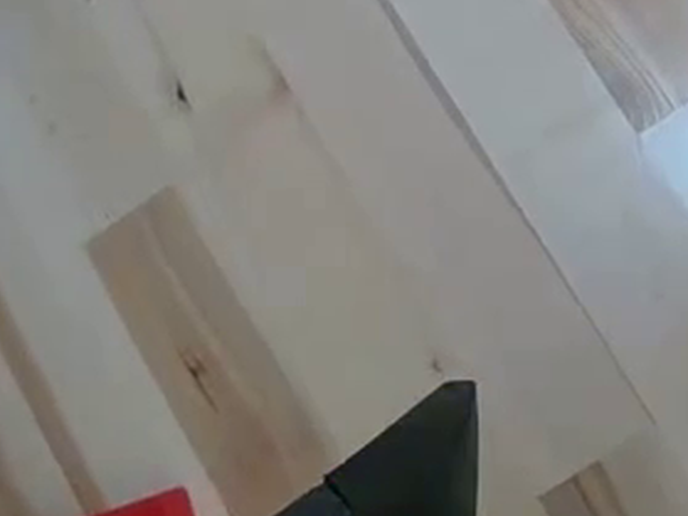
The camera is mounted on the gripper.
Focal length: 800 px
Q1. How far is the surface at (x=112, y=156) located from the surface at (x=393, y=341)? Roughly is fine. Don't use digits.
A1. twelve centimetres

Q2. I'm trying to tell which is farther from the camera, the surface at (x=393, y=341) or the surface at (x=3, y=460).
A2. the surface at (x=3, y=460)

Q3. In this image, is the surface at (x=112, y=156) over 21 centimetres away from the camera?
A3. yes

Q4. How far away from the viewer does the surface at (x=85, y=398) sit? Roughly is fine. Don't use digits.
A4. twenty-nine centimetres

Q5. Estimate, in the real 3D scene, the distance from the surface at (x=242, y=245) to the surface at (x=3, y=460). Roughly is fine. Don't use digits.
A5. eleven centimetres

Q6. What depth would a depth sensor at the camera report for the surface at (x=242, y=245)? Roughly is fine. Don't use digits.
A6. twenty-eight centimetres

Q7. Estimate depth: the surface at (x=233, y=191). Roughly is fine. Don't use digits.
A7. twenty-eight centimetres

Q8. Estimate how far from the lens the surface at (x=141, y=295) is. Roughly is fine. Don't use digits.
A8. twenty-nine centimetres

